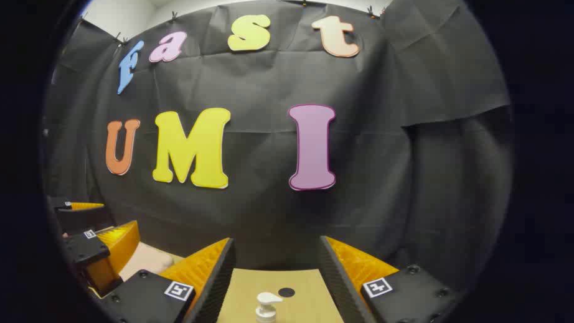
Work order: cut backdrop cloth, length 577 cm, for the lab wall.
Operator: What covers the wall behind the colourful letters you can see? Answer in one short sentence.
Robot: A dark, creased sheet of fabric covers the wall behind the letters.
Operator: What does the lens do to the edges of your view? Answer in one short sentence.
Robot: The wide-angle lens leaves the edges and corners of the view dark and rounded.
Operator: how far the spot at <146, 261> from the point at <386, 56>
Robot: 152.2 centimeters.
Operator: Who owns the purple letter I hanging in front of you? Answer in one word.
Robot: Unknown
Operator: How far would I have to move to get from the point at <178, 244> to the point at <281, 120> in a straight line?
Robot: 69.7 centimeters.
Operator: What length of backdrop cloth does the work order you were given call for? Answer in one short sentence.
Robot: The work order calls for 577 cm of backdrop cloth.
